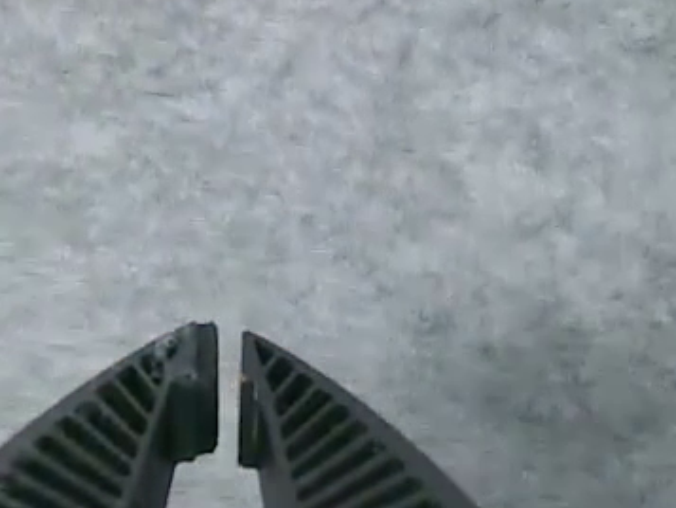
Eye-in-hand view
**Question:** How far off is the spot at pixel column 194, row 340 from whoever took this picture? No need to be exact. Say it as you would aloud.
**Answer:** One hundred twenty-eight millimetres.

**Question:** How far off is the spot at pixel column 84, row 450 from whoever took this picture? No need to be exact. Say it as you would aloud.
**Answer:** One hundred four millimetres.

**Question:** How far off is the spot at pixel column 474, row 25 from whoever took this picture? No need to be exact. Say it as you would aloud.
**Answer:** Two hundred seventy-four millimetres.

